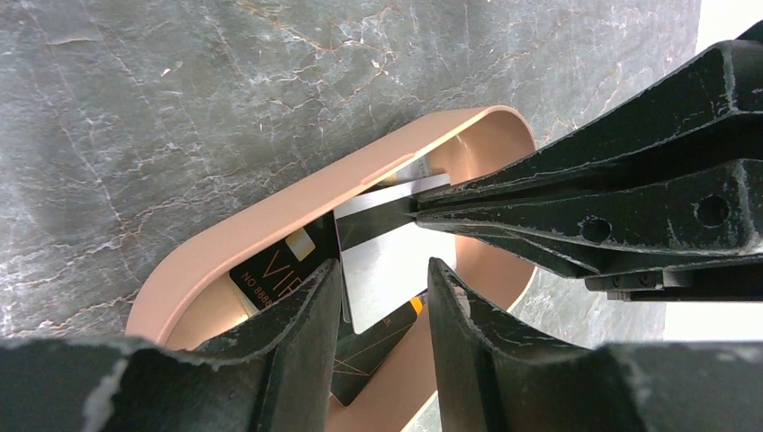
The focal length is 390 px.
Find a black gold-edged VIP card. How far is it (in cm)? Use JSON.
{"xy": [271, 274], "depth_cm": 13.5}
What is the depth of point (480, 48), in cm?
22.2
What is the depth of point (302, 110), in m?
0.153
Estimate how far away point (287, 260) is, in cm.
13.9
